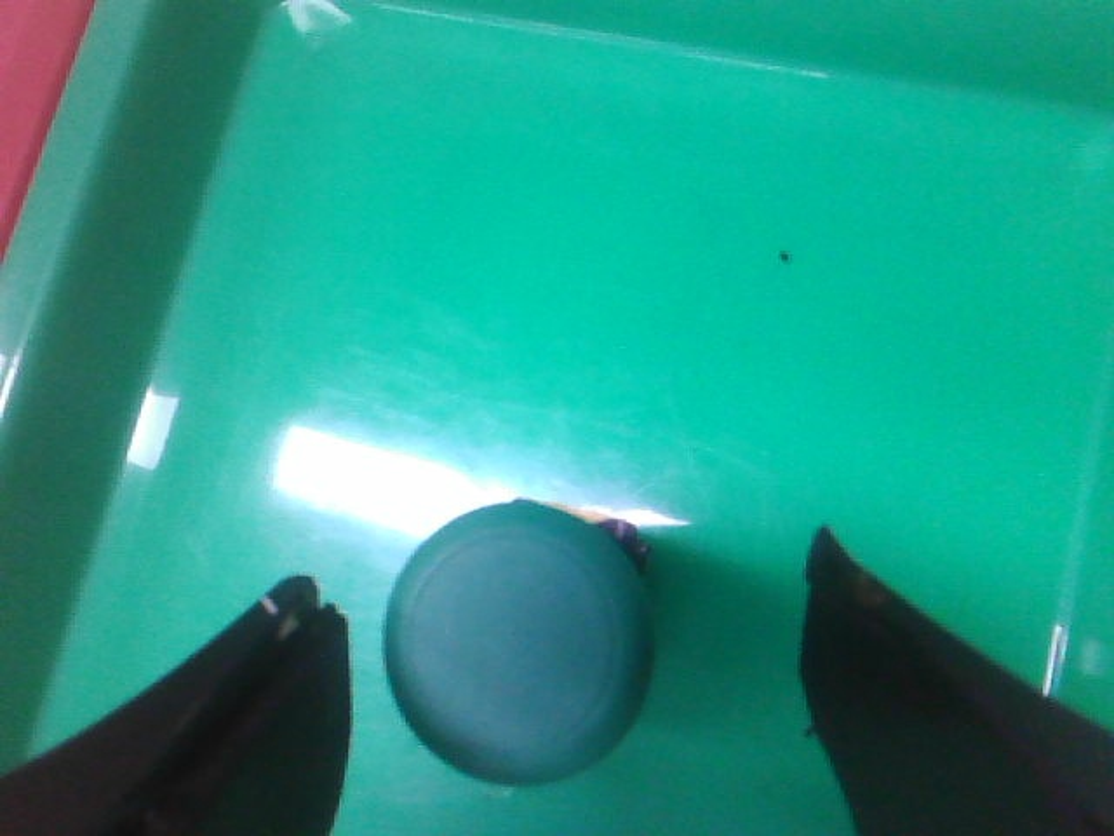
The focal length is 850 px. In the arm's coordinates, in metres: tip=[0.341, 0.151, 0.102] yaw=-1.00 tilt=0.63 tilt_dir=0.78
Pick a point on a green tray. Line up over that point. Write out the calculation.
Green tray: pixel (740, 277)
Spot straight below the gripper: (575, 633)
Offset right in the picture ≈ 0.031 m
Offset up in the picture ≈ 0.079 m
Picture right, in the arm's axes = (cos(yaw), sin(yaw)) = (cos(-1.00), sin(-1.00)) = (0.540, -0.841)
Picture up, in the arm's axes = (-sin(yaw), cos(yaw)) = (0.841, 0.540)
Move = offset right × picture right + offset up × picture up = 0.031 × (0.540, -0.841) + 0.079 × (0.841, 0.540) = (0.083, 0.017) m
New position = tip + move = (0.341, 0.151) + (0.083, 0.017) = (0.424, 0.168) m
Length of the move = √(0.083² + 0.017²) = 0.085 m
Lined up already (within 0.02 m)? 0.085 ≥ 0.02, so no
